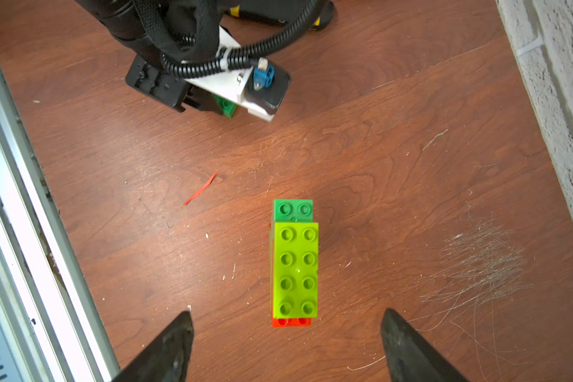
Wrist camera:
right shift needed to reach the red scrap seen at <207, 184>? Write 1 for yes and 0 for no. 0
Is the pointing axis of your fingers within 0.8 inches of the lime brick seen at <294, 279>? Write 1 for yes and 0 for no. 0
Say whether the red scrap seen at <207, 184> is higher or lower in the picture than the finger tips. higher
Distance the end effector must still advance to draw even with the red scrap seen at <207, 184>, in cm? 21.2
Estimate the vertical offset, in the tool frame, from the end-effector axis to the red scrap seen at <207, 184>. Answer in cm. down 3.3
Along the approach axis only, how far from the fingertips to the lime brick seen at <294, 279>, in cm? 5.5
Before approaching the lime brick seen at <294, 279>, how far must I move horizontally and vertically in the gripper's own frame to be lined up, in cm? right 0.3 and down 3.3
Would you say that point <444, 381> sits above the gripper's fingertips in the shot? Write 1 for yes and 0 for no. 0
